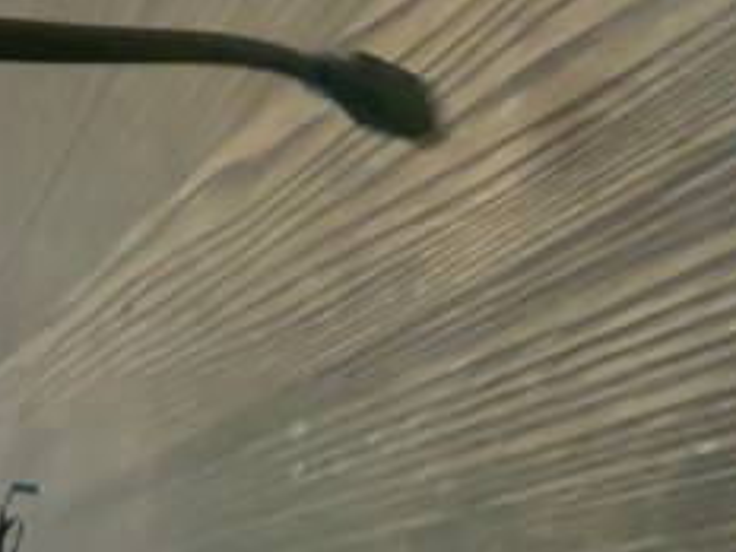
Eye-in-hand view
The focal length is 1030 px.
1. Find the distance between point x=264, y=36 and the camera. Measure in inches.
About 11.0 in
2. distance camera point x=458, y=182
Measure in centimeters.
About 21.7 cm
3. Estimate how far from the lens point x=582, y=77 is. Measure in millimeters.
About 186 mm
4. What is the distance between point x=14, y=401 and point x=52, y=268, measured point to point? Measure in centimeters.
About 7.4 cm
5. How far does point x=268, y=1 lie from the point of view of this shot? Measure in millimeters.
About 278 mm
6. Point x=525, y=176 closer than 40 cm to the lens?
Yep
